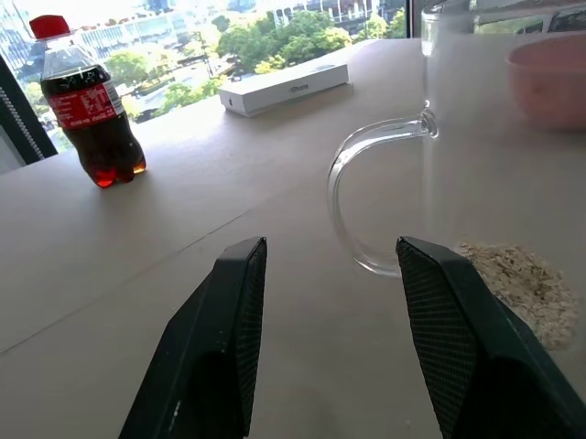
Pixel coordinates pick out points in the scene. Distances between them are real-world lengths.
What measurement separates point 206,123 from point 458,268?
471 mm

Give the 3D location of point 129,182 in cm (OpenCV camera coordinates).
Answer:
(-17.2, -3.6, 36.6)

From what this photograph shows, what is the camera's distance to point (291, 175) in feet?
1.00

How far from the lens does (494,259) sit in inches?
5.67

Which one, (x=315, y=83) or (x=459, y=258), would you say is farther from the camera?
(x=315, y=83)

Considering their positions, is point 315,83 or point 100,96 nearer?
point 100,96

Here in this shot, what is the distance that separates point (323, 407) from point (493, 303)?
65 mm

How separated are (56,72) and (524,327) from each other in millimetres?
384

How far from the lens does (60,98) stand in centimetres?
31.8

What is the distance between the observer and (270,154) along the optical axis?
360 mm

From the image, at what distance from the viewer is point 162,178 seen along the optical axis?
1.173 feet

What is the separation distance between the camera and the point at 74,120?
1.080ft

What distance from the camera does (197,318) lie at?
2.56 inches

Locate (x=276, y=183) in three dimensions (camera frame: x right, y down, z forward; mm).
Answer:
(-18, -28, 301)

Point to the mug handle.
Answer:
[374, 191]

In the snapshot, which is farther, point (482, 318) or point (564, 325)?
point (564, 325)

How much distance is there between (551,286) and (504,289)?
16 mm

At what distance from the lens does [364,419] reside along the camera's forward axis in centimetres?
9.9
